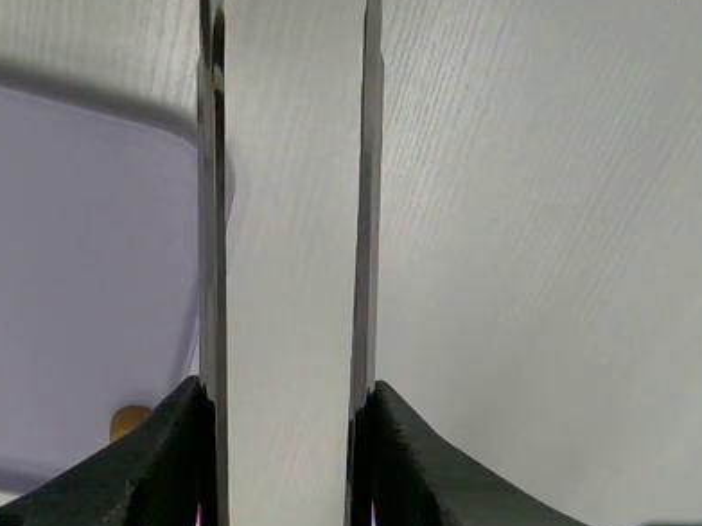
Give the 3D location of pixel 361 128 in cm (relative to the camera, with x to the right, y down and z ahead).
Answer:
(0.4, -5.3, 28.6)

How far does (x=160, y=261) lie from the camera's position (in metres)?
0.31

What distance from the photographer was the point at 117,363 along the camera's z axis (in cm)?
33.2

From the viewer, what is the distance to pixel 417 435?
11.3 cm

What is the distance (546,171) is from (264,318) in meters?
0.14

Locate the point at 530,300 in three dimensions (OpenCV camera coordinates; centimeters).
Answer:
(8.5, 1.8, 34.2)

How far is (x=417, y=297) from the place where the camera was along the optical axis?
0.33 m

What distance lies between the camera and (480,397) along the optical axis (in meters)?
0.37

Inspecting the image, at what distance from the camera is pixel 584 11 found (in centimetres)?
27.7

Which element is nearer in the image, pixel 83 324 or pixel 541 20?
pixel 541 20

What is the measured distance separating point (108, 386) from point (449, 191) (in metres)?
0.19

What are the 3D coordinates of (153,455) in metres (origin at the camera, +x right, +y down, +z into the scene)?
(-0.029, 0.028, 0.099)

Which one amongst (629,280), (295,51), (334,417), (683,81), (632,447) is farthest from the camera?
(632,447)

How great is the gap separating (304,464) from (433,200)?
0.17 m

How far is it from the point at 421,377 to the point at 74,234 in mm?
181

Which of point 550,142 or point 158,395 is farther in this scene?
point 158,395

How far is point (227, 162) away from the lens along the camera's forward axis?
292 millimetres

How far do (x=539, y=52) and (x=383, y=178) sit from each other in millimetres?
77

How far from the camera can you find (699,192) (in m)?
0.32

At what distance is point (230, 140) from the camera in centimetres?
28.6

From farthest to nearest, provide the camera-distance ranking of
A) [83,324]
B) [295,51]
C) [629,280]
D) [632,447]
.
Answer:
[632,447]
[629,280]
[83,324]
[295,51]

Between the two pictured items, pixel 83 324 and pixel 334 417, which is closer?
pixel 83 324

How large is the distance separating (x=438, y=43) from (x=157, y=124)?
0.11 metres
